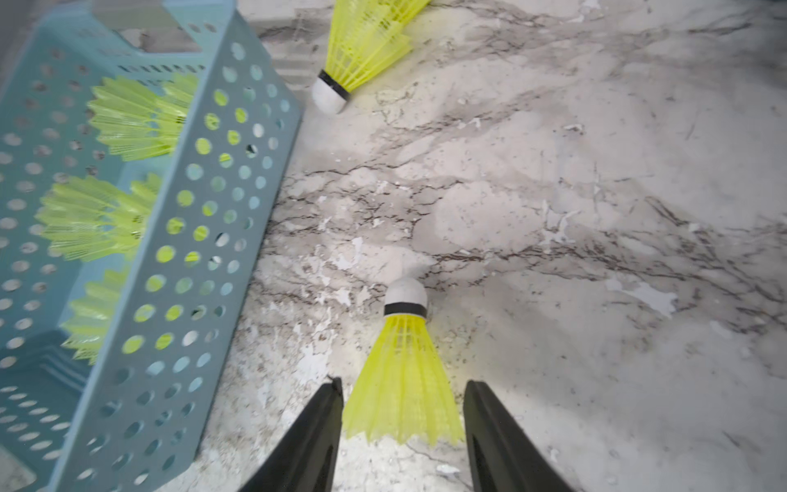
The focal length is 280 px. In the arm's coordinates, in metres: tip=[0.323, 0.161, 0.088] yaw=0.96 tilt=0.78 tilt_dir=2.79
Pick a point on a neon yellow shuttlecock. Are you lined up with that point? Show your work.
Neon yellow shuttlecock: at (94, 219)
Spot straight below the gripper: (413, 385)
Gap right in the picture ≈ -0.246 m
Gap up in the picture ≈ 0.096 m
Picture right, in the arm's axes = (cos(yaw), sin(yaw)) = (cos(0.96), sin(0.96)) = (0.574, 0.819)
Picture up, in the arm's axes = (-sin(yaw), cos(yaw)) = (-0.819, 0.574)
Move = gap right × picture right + gap up × picture up = -0.246 × (0.574, 0.819) + 0.096 × (-0.819, 0.574) = (-0.220, -0.146) m
Target = tip + move = (0.323, 0.161) + (-0.220, -0.146) = (0.103, 0.015) m
Length of the move = √((-0.220)² + (-0.146)²) = 0.264 m
Lined up (within 0.02 m)? 0.264 ≥ 0.02, so no
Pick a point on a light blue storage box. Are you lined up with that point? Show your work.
Light blue storage box: at (102, 427)
Spot straight below the gripper: (413, 385)
Gap right in the picture ≈ -0.145 m
Gap up in the picture ≈ -0.020 m
Picture right, in the arm's axes = (cos(yaw), sin(yaw)) = (cos(0.96), sin(0.96)) = (0.574, 0.819)
Picture up, in the arm's axes = (-sin(yaw), cos(yaw)) = (-0.819, 0.574)
Move = gap right × picture right + gap up × picture up = -0.145 × (0.574, 0.819) + (-0.020) × (-0.819, 0.574) = (-0.067, -0.130) m
Target = tip + move = (0.323, 0.161) + (-0.067, -0.130) = (0.256, 0.031) m
Length of the move = √((-0.067)² + (-0.130)²) = 0.146 m
Lined up (within 0.02 m)? 0.146 ≥ 0.02, so no
